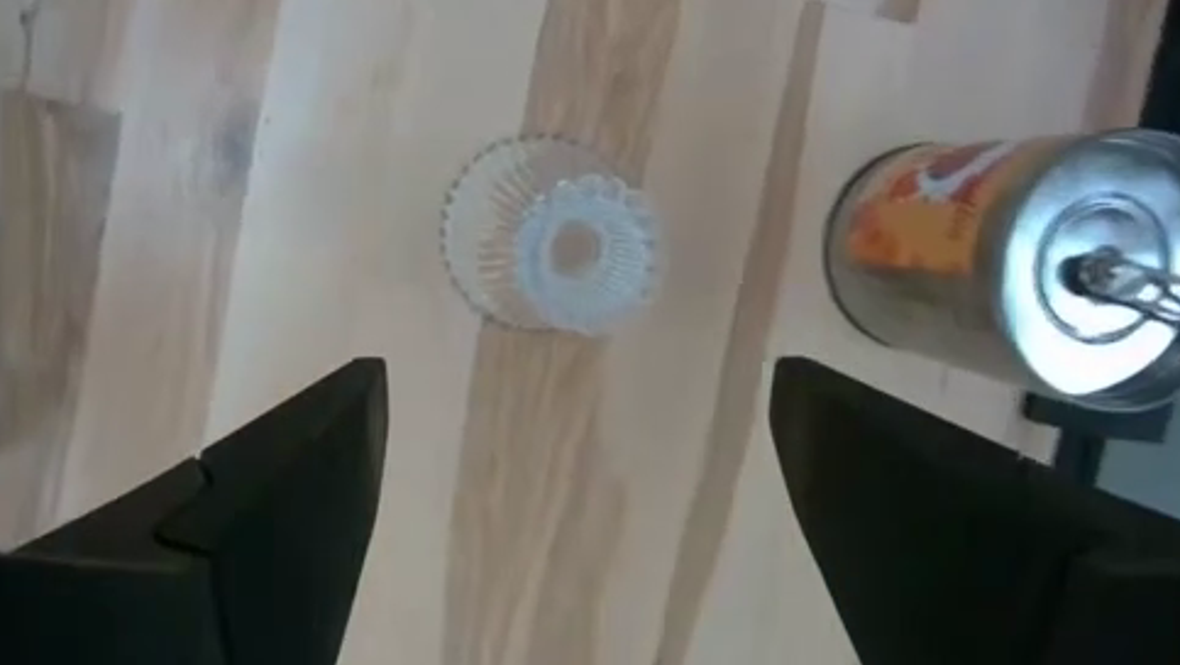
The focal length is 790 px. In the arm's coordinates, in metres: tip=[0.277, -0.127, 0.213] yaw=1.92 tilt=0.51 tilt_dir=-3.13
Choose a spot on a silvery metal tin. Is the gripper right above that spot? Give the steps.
Silvery metal tin: at (966, 226)
Going straight down, the gripper lands at: (456, 375)
Error right in the picture: about 0.141 m
Error up in the picture: about 0.043 m
Picture right, in the arm's axes = (cos(yaw), sin(yaw)) = (cos(1.92), sin(1.92)) = (-0.342, 0.940)
Picture up, in the arm's axes = (-sin(yaw), cos(yaw)) = (-0.940, -0.342)
Move = error right * picture right + error up * picture up = 0.141 * (-0.342, 0.940) + 0.043 * (-0.940, -0.342) = (-0.089, 0.118) m
New position = tip + move = (0.277, -0.127) + (-0.089, 0.118) = (0.188, -0.009) m
Length of the move = sqrt((-0.089)^2 + 0.118^2) = 0.148 m
Lined up (within 0.02 m)? 0.148 >= 0.02, so no
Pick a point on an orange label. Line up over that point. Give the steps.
Orange label: at (929, 194)
Going straight down, the gripper lands at: (456, 375)
Error right in the picture: about 0.146 m
Error up in the picture: about 0.058 m
Picture right, in the arm's axes = (cos(yaw), sin(yaw)) = (cos(1.92), sin(1.92)) = (-0.342, 0.940)
Picture up, in the arm's axes = (-sin(yaw), cos(yaw)) = (-0.940, -0.342)
Move = error right * picture right + error up * picture up = 0.146 * (-0.342, 0.940) + 0.058 * (-0.940, -0.342) = (-0.104, 0.117) m
New position = tip + move = (0.277, -0.127) + (-0.104, 0.117) = (0.173, -0.010) m
Length of the move = sqrt((-0.104)^2 + 0.117^2) = 0.157 m
Lined up before the move (within 0.02 m)? 0.157 >= 0.02, so no
